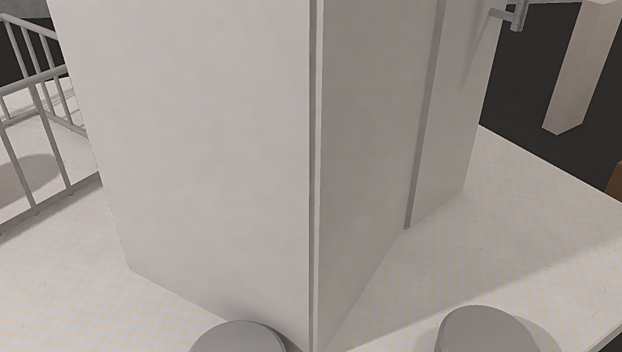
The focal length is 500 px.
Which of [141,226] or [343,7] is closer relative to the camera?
[343,7]

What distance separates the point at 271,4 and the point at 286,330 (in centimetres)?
28.3

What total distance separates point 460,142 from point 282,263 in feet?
0.970

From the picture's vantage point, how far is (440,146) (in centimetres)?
54.7

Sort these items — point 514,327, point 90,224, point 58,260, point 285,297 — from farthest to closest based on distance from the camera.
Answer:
point 90,224
point 58,260
point 514,327
point 285,297

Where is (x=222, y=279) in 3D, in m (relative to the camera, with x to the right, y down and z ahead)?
(-0.079, 0.093, 0.446)

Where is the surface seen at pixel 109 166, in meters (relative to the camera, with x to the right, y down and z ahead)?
(-0.180, -0.008, 0.444)

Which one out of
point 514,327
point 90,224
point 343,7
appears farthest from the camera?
point 90,224

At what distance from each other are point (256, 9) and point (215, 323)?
1.045 ft

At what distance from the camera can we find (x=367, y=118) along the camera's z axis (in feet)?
1.201

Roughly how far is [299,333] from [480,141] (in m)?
0.455

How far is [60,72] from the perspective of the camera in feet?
1.857

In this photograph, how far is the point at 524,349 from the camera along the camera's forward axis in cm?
41.8

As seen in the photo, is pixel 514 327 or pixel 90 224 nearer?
pixel 514 327

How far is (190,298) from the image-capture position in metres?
0.497

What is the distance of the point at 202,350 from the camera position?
417 mm

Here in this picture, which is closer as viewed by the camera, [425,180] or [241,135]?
[241,135]

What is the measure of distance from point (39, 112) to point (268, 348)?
1.246 ft

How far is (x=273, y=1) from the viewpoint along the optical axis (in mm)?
266

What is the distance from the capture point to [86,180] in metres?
0.649

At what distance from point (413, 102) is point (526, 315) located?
23.9 cm

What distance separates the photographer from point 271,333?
430 millimetres

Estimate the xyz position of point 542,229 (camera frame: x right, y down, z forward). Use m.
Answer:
(0.276, 0.063, 0.591)
